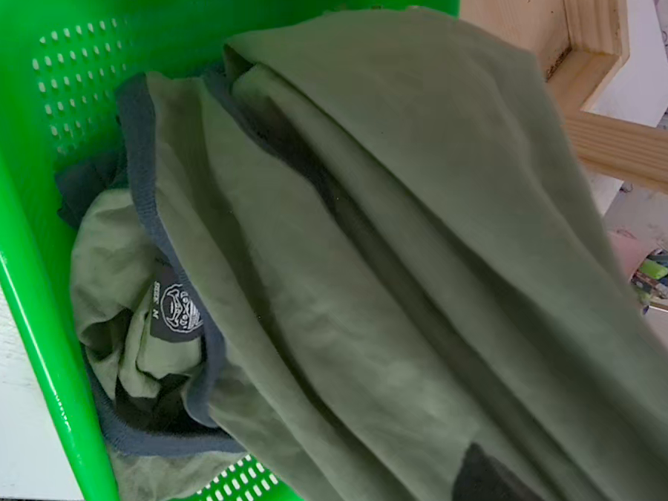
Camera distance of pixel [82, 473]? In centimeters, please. Maybe 23.2 cm.
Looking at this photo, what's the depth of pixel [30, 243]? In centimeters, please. It's 17.9 cm away.
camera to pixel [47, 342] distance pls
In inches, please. 7.6 in.
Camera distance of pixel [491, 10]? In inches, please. I'd estimate 18.4 in.
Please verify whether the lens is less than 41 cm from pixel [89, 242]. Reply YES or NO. YES
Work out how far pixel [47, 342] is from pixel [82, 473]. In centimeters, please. The distance is about 7.5 cm.
